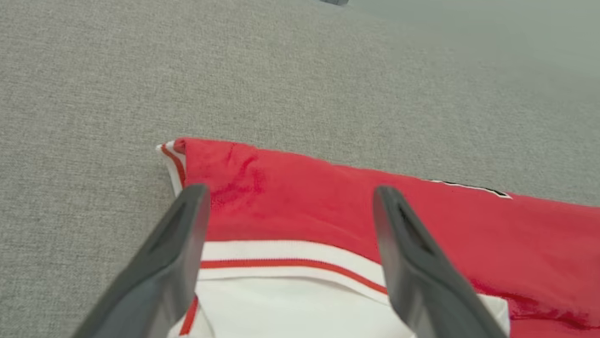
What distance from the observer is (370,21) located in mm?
434

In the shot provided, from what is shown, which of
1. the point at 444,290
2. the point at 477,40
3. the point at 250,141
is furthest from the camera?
the point at 477,40

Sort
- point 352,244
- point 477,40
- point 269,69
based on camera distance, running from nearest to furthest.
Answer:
point 352,244 < point 269,69 < point 477,40

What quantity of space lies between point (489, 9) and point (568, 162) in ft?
1.76

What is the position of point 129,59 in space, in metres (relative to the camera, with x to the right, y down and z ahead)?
(-0.111, -0.072, 0.265)

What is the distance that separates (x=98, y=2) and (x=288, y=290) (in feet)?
0.83

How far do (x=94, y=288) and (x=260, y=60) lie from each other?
199mm

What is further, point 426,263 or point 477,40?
point 477,40

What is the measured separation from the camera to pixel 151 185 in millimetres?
210

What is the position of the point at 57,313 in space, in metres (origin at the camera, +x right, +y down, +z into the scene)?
(-0.099, 0.059, 0.161)

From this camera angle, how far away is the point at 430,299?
0.08 m

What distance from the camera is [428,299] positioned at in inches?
2.99

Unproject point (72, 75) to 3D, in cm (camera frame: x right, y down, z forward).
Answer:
(-13.6, -5.6, 24.0)

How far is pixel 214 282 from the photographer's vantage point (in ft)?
0.57

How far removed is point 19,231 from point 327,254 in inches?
5.48

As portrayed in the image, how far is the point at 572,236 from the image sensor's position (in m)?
0.27

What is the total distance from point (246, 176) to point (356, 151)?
0.10 metres

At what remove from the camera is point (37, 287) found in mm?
164

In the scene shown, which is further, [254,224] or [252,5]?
[252,5]

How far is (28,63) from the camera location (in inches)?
9.27

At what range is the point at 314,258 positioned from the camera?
0.631 feet

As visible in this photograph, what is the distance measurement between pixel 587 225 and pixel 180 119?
274 millimetres

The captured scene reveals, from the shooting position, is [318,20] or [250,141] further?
[318,20]
